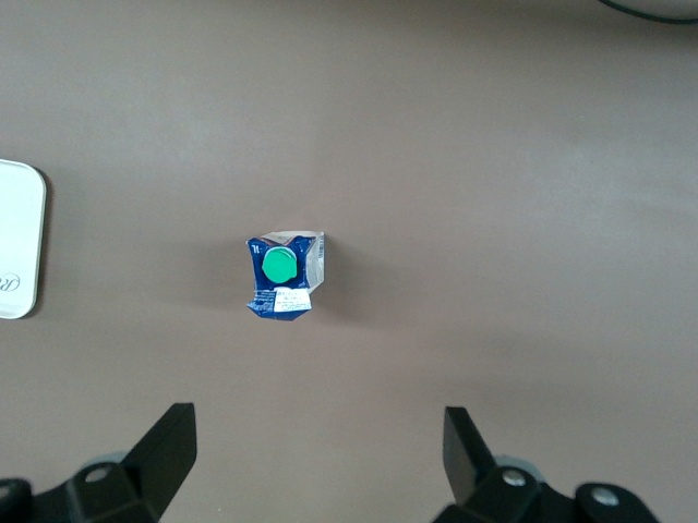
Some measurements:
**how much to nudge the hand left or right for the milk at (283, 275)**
left by 5.2 centimetres

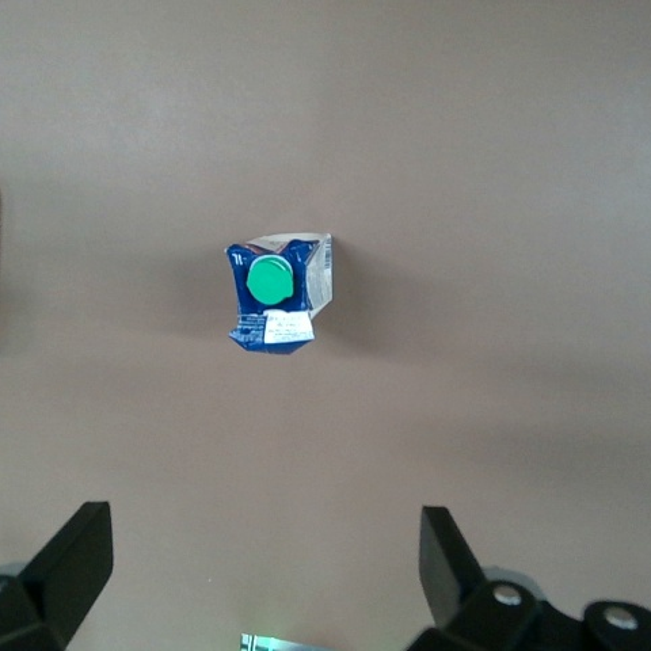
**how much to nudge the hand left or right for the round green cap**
left by 1.3 centimetres

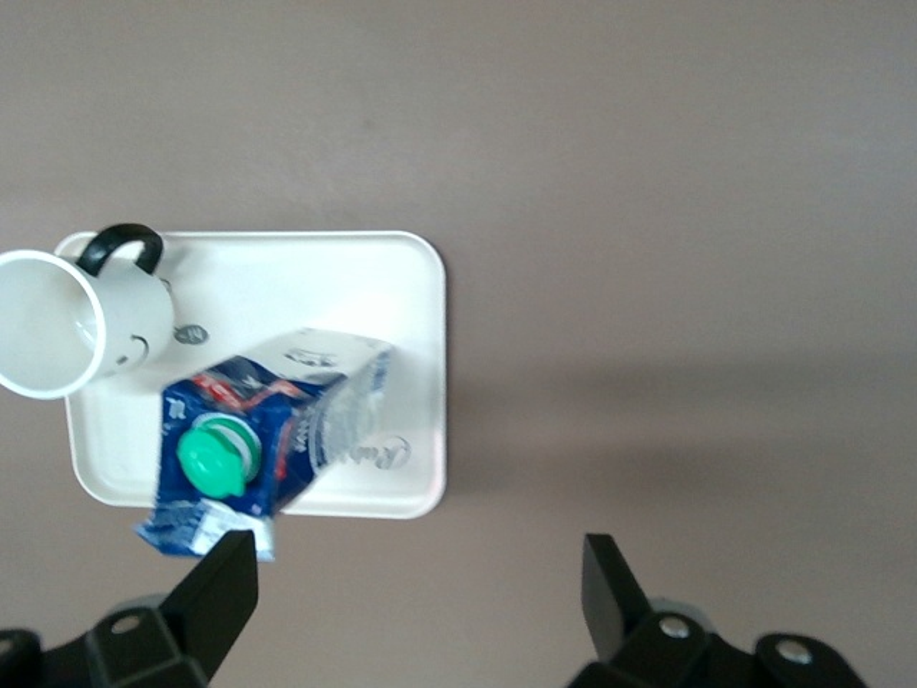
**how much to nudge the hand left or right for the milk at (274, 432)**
left by 7.1 centimetres

